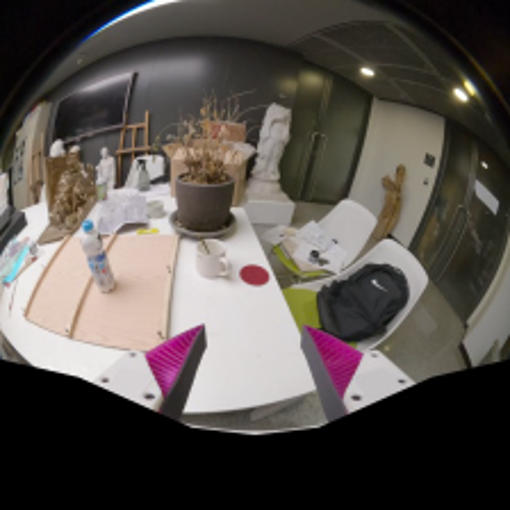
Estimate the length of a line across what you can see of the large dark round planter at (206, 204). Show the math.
Physical size ≈ 19.0 cm
Endpoints: (177, 203), (230, 205)
Apparent size = √((230 - 177)² + (205 - 203)²) = 53 px
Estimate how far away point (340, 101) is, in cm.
248.0
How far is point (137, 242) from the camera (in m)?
0.629
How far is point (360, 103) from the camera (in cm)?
253.0
